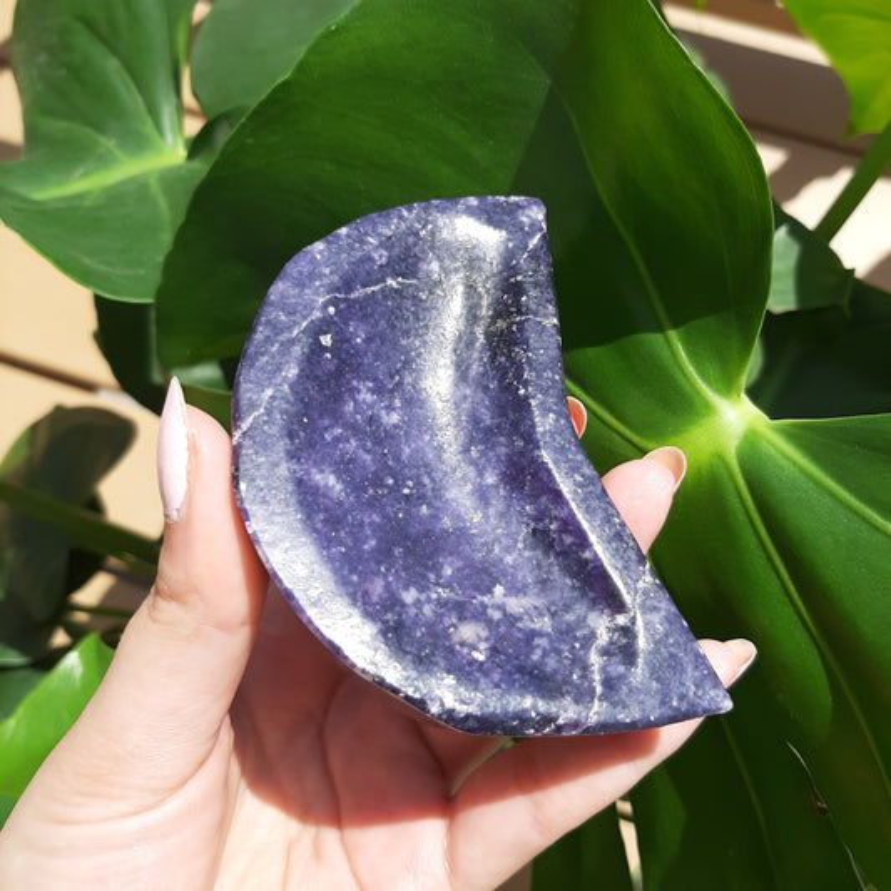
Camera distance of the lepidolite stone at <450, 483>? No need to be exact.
The camera is 25 cm from the lepidolite stone at <450, 483>.

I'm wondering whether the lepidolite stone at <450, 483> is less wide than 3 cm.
no

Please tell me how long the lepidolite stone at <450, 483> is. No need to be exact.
I'd say 9 cm.

